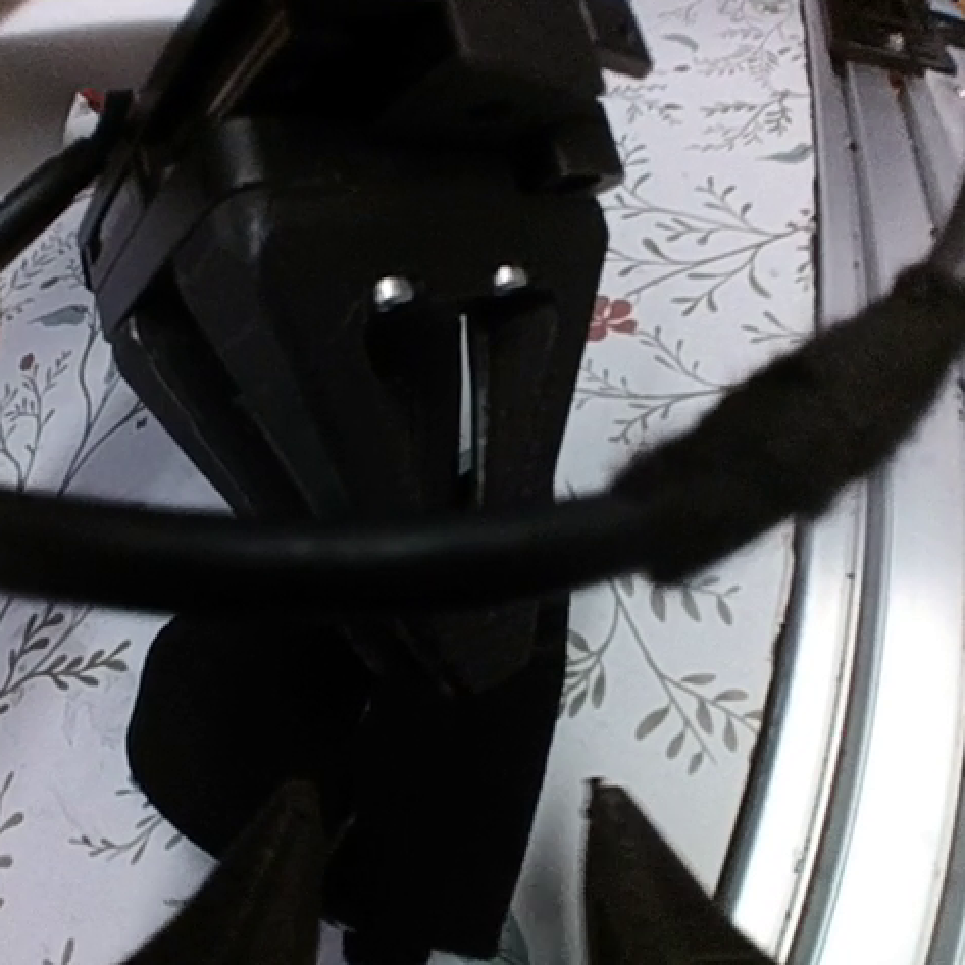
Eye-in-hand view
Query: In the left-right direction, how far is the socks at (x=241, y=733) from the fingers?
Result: 1.6 inches left.
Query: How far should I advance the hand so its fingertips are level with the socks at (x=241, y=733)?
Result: Approximately 1.1 inches.
